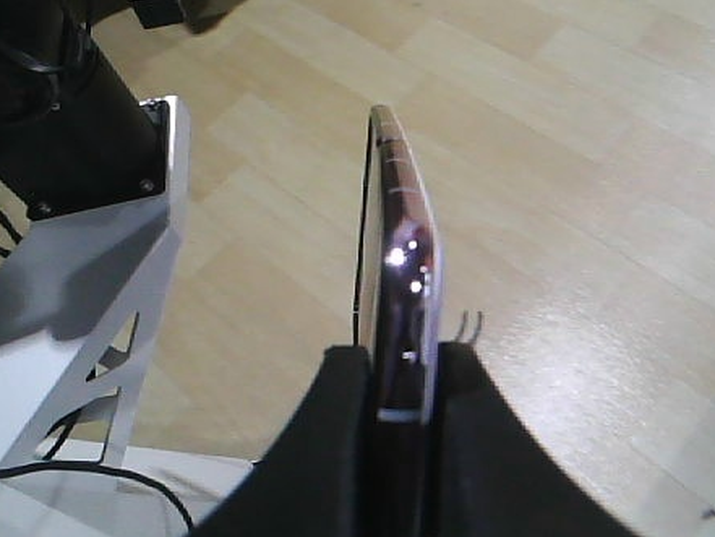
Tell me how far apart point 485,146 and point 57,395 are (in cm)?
107.8

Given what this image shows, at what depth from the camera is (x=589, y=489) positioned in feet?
3.68

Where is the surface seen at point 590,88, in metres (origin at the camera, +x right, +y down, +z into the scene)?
(0.432, -0.332, 1.448)

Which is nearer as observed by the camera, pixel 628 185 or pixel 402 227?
pixel 402 227

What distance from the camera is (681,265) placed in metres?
1.25

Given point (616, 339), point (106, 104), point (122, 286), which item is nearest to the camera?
point (106, 104)

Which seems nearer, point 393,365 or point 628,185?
point 393,365

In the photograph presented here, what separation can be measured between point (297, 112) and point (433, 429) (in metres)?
1.52

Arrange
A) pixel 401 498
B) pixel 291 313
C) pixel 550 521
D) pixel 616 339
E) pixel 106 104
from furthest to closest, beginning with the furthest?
pixel 291 313, pixel 616 339, pixel 106 104, pixel 401 498, pixel 550 521

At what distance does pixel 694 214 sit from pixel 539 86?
0.38 m

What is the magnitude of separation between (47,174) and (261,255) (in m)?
0.97

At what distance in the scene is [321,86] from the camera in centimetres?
160.5

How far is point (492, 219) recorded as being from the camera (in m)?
1.37

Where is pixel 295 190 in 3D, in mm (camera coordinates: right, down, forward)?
(-113, -145, 1494)

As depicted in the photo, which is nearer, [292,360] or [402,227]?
[402,227]

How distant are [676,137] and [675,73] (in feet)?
0.47

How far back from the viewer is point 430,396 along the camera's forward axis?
103 mm

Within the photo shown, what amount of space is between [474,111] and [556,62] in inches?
7.38

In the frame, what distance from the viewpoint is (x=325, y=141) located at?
1.53 m

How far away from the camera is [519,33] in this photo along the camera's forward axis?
1.55 metres

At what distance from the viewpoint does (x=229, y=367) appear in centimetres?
134.8

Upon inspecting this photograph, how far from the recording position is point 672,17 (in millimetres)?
1483

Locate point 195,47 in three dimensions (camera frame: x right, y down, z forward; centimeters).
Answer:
(-35.1, -48.0, 174.1)
